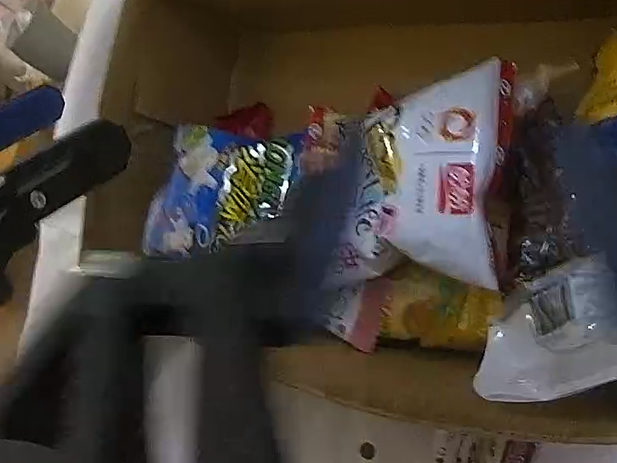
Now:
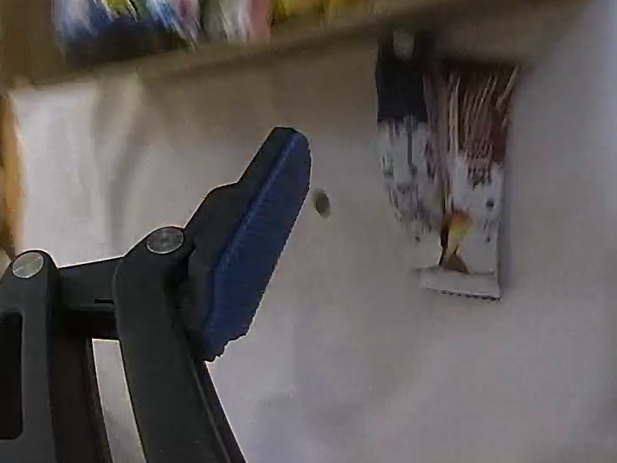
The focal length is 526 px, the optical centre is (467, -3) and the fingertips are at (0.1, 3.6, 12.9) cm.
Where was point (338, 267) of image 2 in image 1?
out of view
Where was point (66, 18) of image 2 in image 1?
[163, 238]
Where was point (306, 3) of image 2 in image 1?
[408, 335]
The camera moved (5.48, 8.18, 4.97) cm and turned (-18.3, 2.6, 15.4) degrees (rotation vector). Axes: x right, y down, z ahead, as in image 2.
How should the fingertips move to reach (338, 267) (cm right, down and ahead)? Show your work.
Match in image 1: out of view, so can't triangulate
Depth by eye ≈ 18.9 cm
Right of the camera ≈ -5.2 cm
Down from the camera ≈ 11.0 cm
Offset = (right, down, depth) − fingertips = (-5.2, 11.0, 18.9) − (0.1, 3.6, 12.9) = (-5.3, 7.4, 6.0) cm
If I closed now, would that point be between the fingertips? no
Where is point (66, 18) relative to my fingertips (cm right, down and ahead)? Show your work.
Match in image 1: (163, 238)
Lens distortion: too large to triangulate
Depth by eye ≈ 19.9 cm
Right of the camera ≈ -19.3 cm
Down from the camera ≈ 1.0 cm
Offset = (right, down, depth) − fingertips = (-19.3, 1.0, 19.9) − (0.1, 3.6, 12.9) = (-19.4, -2.6, 7.0) cm
If I closed now, would that point be between the fingertips? no
